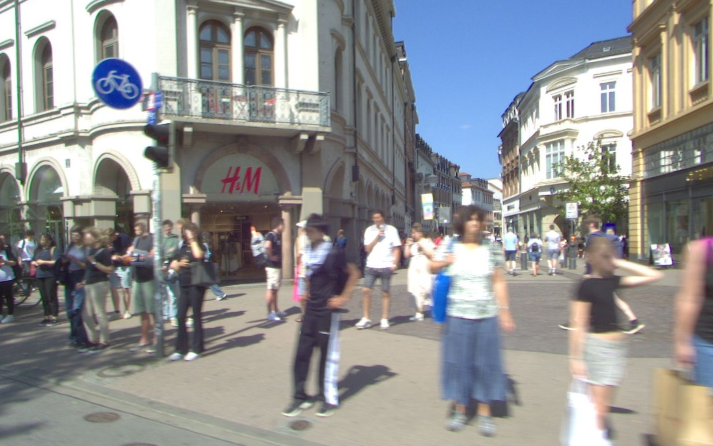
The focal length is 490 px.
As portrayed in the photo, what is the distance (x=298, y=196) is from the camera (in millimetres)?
14725

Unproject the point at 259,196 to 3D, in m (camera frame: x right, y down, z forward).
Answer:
(-3.40, -0.89, 17.19)

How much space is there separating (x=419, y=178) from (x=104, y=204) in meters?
42.7

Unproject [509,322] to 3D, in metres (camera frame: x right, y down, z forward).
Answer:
(1.15, 0.72, 3.66)

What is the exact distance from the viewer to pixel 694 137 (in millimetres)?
19932

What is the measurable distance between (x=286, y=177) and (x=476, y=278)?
11.4 m

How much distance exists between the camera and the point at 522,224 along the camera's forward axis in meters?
47.7

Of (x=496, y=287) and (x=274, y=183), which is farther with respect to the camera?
(x=274, y=183)

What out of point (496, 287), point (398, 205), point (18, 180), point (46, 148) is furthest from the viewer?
point (398, 205)

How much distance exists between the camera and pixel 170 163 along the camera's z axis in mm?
6016

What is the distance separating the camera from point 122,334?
25.4 ft

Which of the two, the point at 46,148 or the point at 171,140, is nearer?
the point at 171,140

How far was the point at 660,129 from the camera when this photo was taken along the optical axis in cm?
2097

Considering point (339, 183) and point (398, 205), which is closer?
point (339, 183)

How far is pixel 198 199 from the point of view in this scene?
13.6m

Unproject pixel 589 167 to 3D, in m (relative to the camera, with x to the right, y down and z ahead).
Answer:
(14.89, -3.34, 31.71)

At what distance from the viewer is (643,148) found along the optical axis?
22547mm

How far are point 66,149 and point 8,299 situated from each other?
7.04 meters

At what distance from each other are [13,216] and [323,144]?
40.5ft

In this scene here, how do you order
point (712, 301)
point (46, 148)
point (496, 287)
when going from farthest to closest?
point (46, 148), point (496, 287), point (712, 301)

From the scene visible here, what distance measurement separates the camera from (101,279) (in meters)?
6.61

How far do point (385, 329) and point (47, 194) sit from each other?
14.1m

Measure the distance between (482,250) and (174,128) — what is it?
4.21 metres
